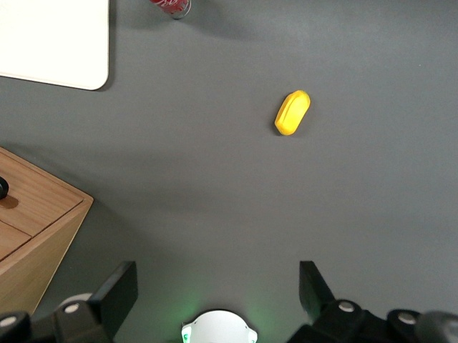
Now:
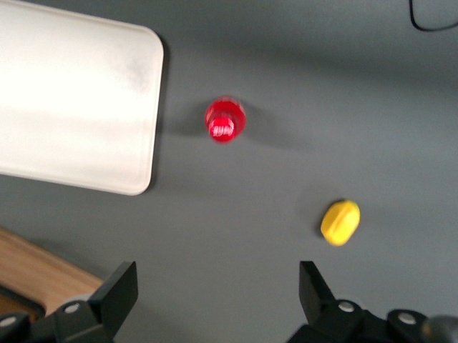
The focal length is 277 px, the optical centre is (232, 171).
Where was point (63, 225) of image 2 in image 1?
[30, 126]
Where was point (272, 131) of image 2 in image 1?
[220, 20]
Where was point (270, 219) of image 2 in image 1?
[225, 116]
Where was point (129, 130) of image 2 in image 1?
[85, 23]
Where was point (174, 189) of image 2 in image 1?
[132, 85]
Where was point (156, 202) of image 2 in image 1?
[115, 99]
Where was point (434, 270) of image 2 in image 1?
[392, 170]
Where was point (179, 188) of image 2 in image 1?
[137, 83]
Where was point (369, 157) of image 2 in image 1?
[318, 47]
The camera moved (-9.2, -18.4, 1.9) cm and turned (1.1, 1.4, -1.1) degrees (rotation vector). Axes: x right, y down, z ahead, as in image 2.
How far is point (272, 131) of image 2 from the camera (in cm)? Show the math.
Match in image 1: (220, 20)
Lens distortion: small
Corrected for the turn = (220, 20) rotated by (-1.1, -1.4, 1.1) degrees = (216, 26)
Parallax in y = 26 - 131 = -105 px
Pixels from centre = 26 - 171 = -145 px
Depth = (focal length * move down - pixels from centre * move ahead) / parallax = (277 * (-18.4) - (-145) * 1.9) / (-105) = (-5096.8 - (-275.5)) / (-105) = -4821.3 / (-105) = 45.9 cm
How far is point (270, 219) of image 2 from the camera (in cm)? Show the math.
Match in image 1: (225, 116)
Lens distortion: small
Corrected for the turn = (225, 116) rotated by (-1.1, -1.4, 1.1) degrees = (219, 121)
Parallax in y = 121 - 219 = -98 px
Pixels from centre = 121 - 171 = -50 px
Depth = (focal length * move down - pixels from centre * move ahead) / parallax = (277 * (-18.4) - (-50) * 1.9) / (-98) = (-5096.8 - (-95)) / (-98) = -5001.8 / (-98) = 51.0 cm
